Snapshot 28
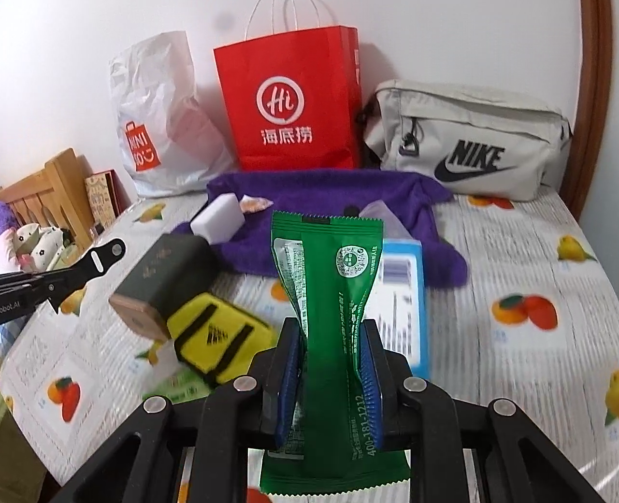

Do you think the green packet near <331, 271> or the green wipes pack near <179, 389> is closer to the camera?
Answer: the green packet
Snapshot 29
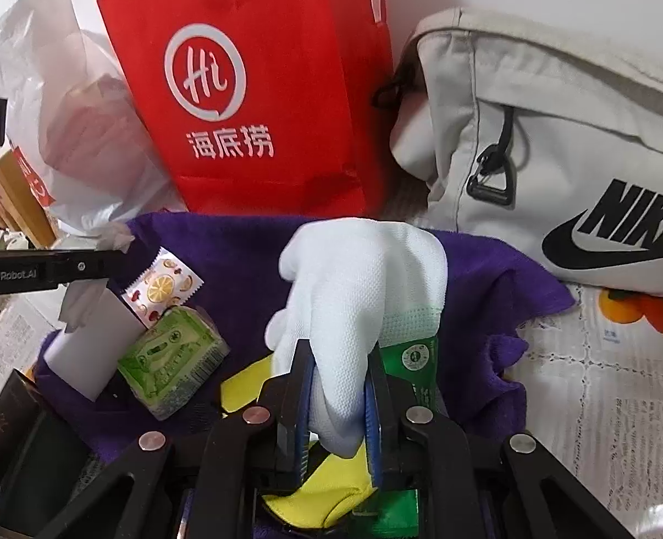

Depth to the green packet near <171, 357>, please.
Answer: 20.1 cm
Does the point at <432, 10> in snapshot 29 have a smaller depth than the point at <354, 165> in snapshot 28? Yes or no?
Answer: yes
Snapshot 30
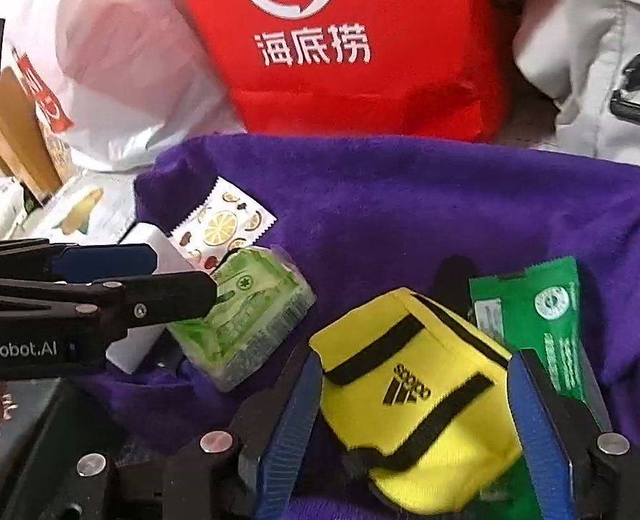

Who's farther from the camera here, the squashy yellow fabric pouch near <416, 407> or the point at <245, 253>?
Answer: the point at <245, 253>
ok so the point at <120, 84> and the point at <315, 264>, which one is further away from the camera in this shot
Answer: the point at <120, 84>
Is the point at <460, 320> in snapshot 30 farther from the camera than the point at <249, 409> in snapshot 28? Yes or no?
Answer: yes
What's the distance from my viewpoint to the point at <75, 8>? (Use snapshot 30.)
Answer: 27.9 cm
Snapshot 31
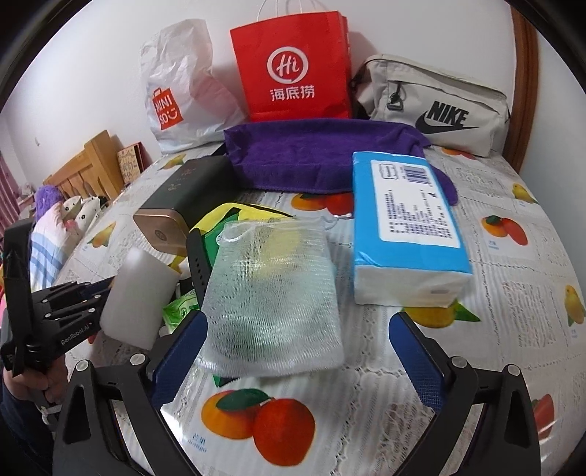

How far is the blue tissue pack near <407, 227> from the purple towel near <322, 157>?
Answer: 23.6 cm
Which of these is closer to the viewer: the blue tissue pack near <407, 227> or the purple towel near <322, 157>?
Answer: the blue tissue pack
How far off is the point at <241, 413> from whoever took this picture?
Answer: 12.8 cm
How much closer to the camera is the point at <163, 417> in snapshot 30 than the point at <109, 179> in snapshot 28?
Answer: 60.1 cm
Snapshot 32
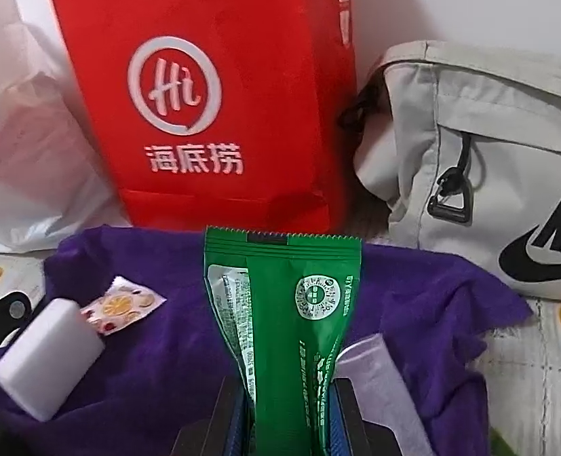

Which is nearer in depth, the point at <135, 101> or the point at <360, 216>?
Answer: the point at <135, 101>
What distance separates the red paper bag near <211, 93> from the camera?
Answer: 30.5 cm
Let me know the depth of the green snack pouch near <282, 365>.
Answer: 11.1 cm
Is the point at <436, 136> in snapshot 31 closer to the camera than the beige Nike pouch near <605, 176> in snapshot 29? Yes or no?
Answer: no
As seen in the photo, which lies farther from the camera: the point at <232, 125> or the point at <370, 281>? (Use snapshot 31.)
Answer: the point at <232, 125>
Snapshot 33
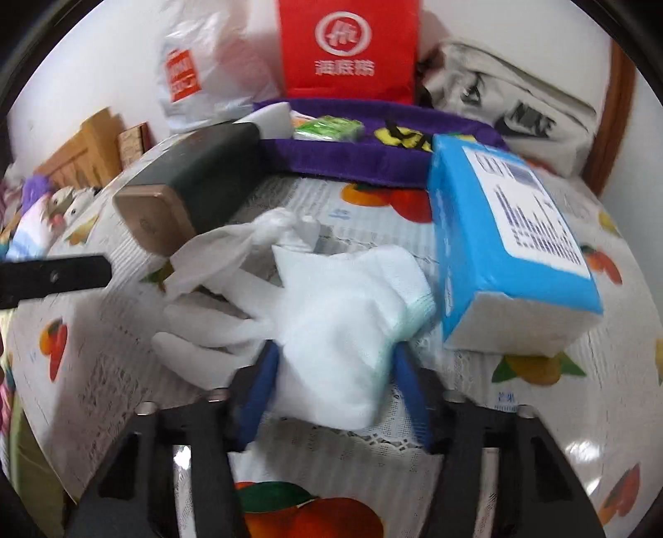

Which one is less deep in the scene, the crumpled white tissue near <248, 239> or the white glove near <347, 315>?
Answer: the white glove
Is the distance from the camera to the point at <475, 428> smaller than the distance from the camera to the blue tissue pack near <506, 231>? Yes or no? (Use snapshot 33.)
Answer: yes
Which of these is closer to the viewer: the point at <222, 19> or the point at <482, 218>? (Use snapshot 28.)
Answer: the point at <482, 218>
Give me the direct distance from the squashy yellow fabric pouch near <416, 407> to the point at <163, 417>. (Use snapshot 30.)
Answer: 12.3 cm
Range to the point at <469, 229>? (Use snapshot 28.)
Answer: 38.0 cm
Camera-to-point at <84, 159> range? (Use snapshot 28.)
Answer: 80.2 cm
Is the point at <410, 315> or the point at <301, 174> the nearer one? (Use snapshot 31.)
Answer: the point at <410, 315>
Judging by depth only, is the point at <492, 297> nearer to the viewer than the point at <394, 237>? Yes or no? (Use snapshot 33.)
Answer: yes
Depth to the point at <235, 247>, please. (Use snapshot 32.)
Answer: 13.3 cm
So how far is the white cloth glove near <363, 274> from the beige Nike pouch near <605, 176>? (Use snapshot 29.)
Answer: 16.9 cm
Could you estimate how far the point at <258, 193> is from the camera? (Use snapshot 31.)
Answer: 29.8 cm
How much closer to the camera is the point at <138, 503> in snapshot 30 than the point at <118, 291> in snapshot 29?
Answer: 20.2 cm
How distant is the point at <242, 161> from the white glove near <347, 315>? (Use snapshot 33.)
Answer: 15.8 cm
